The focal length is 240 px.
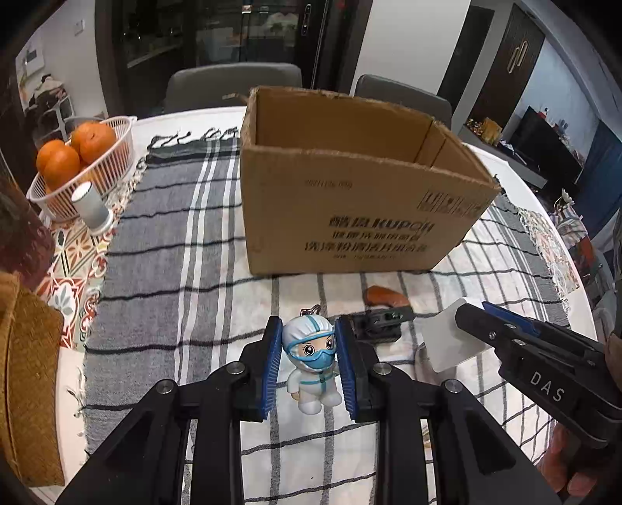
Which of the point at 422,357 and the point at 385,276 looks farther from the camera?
the point at 385,276

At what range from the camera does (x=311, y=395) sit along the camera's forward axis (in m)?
0.11

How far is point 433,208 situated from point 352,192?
78 millimetres

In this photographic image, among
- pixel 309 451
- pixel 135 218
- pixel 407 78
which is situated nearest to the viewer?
pixel 309 451

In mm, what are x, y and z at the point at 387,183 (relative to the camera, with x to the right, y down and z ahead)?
(55, -56, 153)

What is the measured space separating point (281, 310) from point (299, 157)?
15.2 centimetres

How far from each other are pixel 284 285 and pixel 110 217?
285 mm

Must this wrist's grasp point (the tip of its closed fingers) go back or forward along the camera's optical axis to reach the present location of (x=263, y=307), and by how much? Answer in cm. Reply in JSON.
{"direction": "forward", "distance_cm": 10.3}

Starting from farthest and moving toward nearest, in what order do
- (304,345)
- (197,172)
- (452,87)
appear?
(452,87) > (197,172) > (304,345)

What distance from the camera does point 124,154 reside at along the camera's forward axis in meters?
0.29

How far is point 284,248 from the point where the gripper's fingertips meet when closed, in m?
0.10

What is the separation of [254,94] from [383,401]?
257mm

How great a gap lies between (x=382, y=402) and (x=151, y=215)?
0.34 metres

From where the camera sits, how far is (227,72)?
1.431 ft

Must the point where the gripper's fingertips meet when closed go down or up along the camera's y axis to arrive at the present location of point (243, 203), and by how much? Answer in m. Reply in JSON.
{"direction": "up", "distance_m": 0.078}

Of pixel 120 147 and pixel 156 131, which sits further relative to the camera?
pixel 156 131

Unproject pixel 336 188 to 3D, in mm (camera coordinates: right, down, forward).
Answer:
(19, -51, 155)

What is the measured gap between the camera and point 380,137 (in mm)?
263

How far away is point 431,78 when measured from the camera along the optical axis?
1011mm

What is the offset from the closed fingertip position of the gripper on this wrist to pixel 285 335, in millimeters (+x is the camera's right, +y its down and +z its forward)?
(-11, -1, -22)

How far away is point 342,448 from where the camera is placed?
169 mm

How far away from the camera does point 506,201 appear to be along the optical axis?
0.45 meters

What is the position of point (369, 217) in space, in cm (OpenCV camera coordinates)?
(4.9, -3.8, 18.4)

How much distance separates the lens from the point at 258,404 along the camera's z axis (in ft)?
0.21

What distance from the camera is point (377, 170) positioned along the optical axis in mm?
143

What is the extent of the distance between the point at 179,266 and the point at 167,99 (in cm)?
53.0
